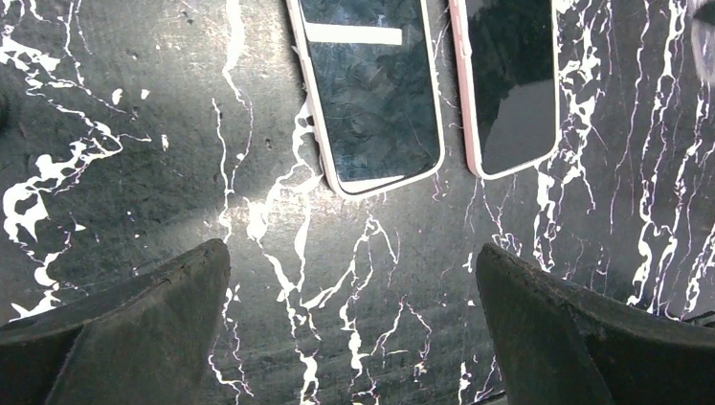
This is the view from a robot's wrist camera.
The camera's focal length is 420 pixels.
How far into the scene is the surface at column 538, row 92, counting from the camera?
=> The picture puts the surface at column 538, row 92 at a depth of 0.278 m.
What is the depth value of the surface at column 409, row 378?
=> The camera is separated from the surface at column 409, row 378 by 0.311 m.
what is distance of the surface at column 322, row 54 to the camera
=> The depth of the surface at column 322, row 54 is 0.212 m.
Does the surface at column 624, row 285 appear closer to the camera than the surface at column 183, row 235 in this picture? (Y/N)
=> N
